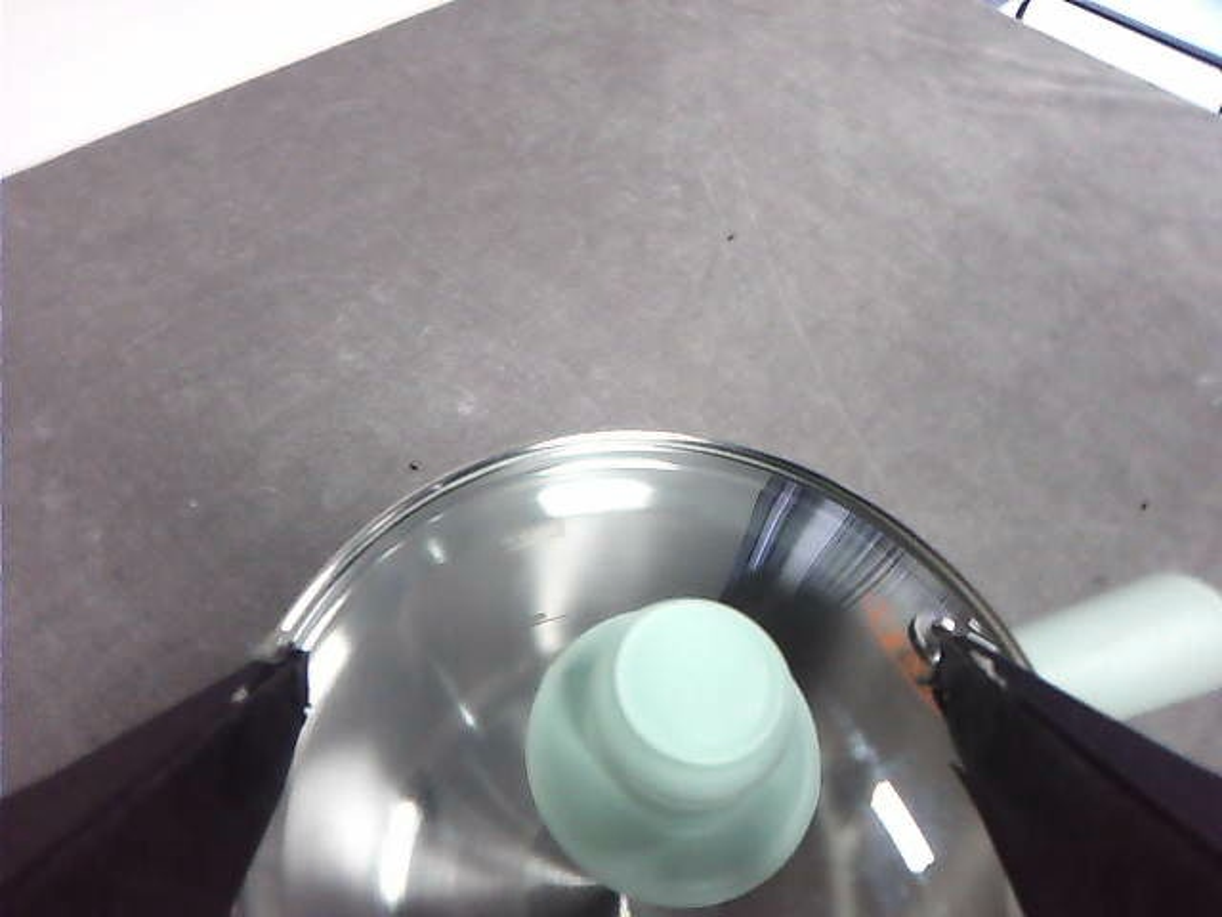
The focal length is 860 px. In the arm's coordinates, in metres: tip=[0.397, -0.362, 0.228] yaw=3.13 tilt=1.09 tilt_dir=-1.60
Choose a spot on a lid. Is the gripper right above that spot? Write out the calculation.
Lid: at (434, 621)
Spot straight below the gripper: (631, 684)
Offset right in the picture ≈ -0.038 m
Offset up in the picture ≈ 0.033 m
Picture right, in the arm's axes = (cos(yaw), sin(yaw)) = (cos(3.13), sin(3.13)) = (-1.000, 0.012)
Picture up, in the arm's axes = (-sin(yaw), cos(yaw)) = (-0.012, -1.000)
Move = offset right × picture right + offset up × picture up = -0.038 × (-1.000, 0.012) + 0.033 × (-0.012, -1.000) = (0.038, -0.033) m
Target = tip + move = (0.397, -0.362) + (0.038, -0.033) = (0.435, -0.395) m
Length of the move = √(0.038² + (-0.033)²) = 0.050 m
Lined up (within 0.02 m)? 0.050 ≥ 0.02, so no
